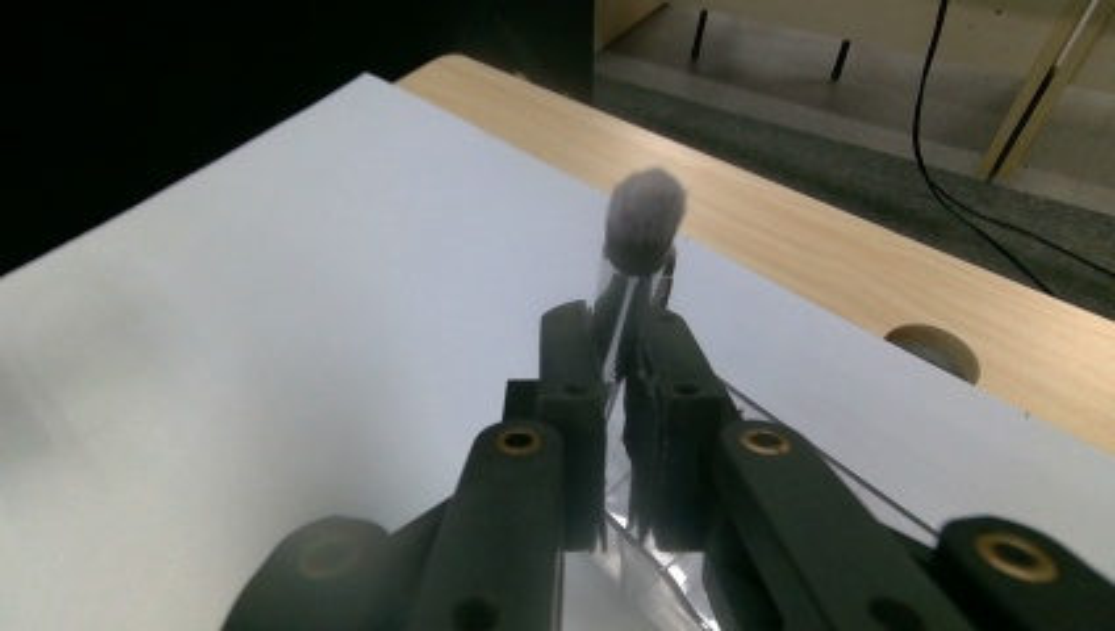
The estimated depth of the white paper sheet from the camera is 0.37 m.
